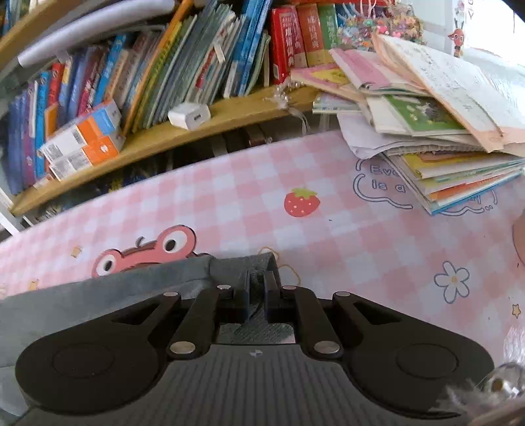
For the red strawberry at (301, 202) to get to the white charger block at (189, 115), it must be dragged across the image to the left.
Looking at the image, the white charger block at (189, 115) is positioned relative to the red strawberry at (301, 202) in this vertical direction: up.
